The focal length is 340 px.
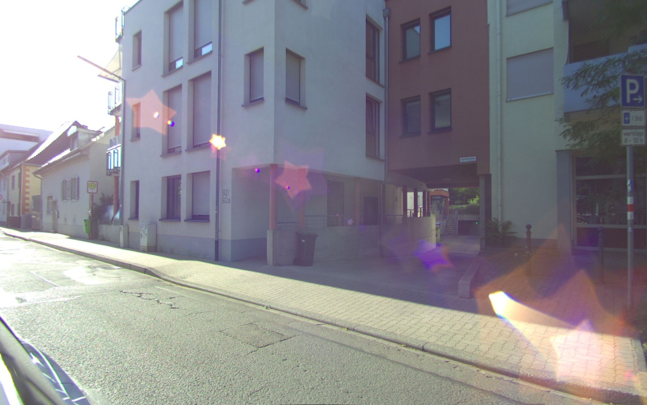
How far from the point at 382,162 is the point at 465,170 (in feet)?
10.1

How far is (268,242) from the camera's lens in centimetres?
1093

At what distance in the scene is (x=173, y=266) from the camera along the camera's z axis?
10521 mm

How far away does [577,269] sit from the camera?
7932mm

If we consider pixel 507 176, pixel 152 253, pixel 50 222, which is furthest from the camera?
pixel 50 222

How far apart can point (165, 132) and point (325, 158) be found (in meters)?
6.46

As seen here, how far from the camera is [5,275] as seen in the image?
9434 millimetres

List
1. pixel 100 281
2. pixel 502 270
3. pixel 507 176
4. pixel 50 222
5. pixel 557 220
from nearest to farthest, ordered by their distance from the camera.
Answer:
pixel 502 270 < pixel 100 281 < pixel 557 220 < pixel 507 176 < pixel 50 222

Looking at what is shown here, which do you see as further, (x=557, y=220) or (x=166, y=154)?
(x=166, y=154)

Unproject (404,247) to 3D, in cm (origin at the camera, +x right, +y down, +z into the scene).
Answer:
(389, 202, 1522)

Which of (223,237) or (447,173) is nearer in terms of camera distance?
(223,237)

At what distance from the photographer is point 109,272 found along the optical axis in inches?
417

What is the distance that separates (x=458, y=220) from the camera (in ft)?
122

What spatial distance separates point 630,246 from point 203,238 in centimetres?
1232

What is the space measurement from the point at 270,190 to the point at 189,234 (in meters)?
3.02

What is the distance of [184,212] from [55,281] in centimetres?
388

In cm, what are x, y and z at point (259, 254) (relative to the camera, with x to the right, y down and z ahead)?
(-186, 164, 1061)

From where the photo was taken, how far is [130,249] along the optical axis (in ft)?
45.5

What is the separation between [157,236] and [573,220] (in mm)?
13327

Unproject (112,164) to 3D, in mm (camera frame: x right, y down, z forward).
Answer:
(-9549, -1666, 15596)

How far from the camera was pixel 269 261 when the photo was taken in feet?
34.8

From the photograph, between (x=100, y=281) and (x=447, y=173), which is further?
(x=447, y=173)

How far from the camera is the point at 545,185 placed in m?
10.2
